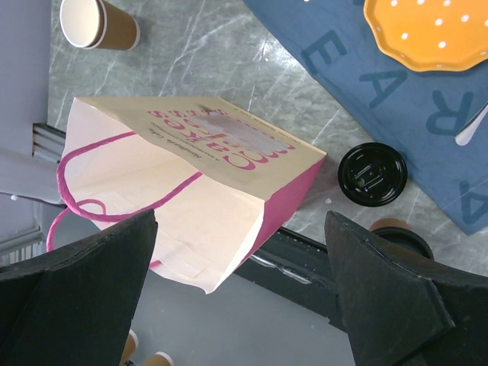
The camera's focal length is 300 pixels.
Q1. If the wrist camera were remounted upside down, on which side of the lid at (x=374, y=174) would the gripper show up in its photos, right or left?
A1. Right

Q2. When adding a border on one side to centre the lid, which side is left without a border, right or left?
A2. Left

